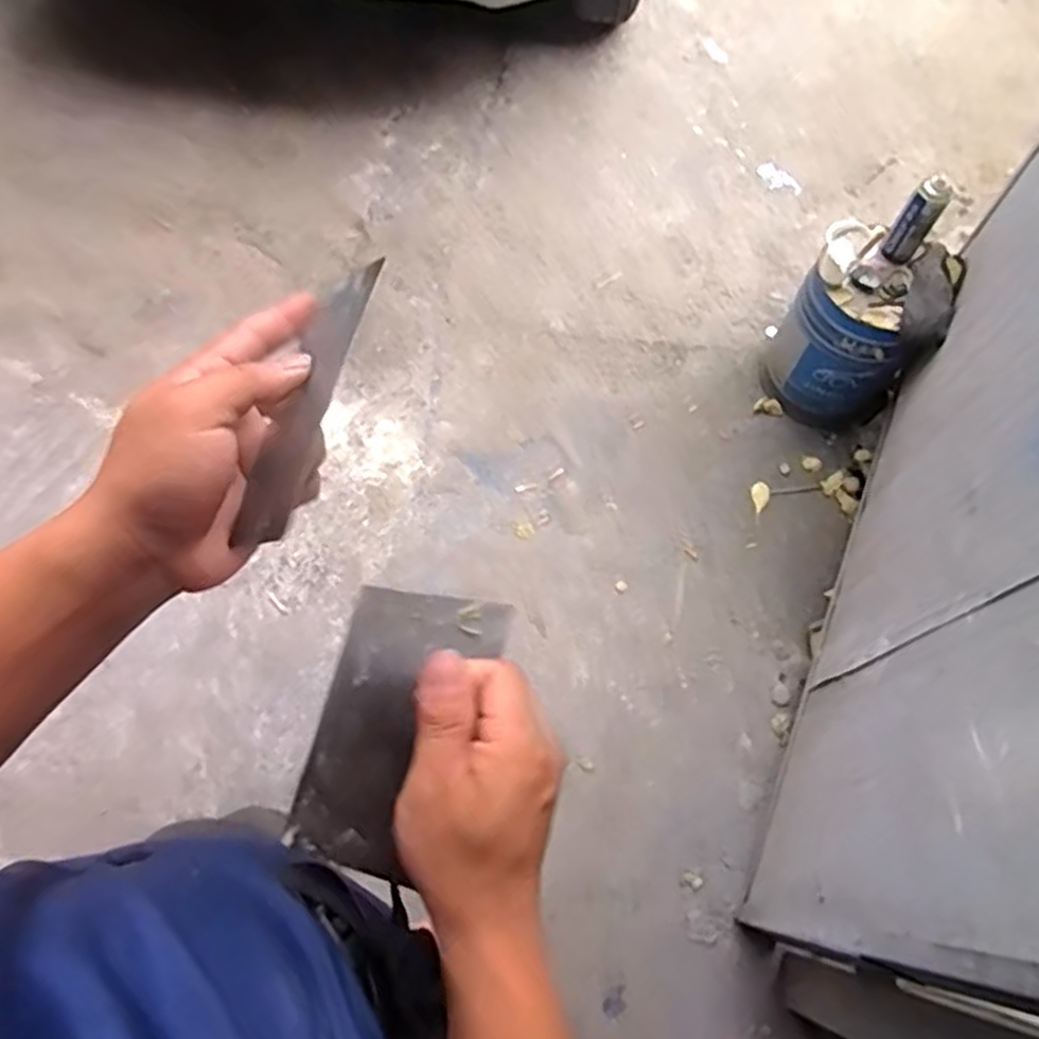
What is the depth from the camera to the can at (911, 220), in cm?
146.8
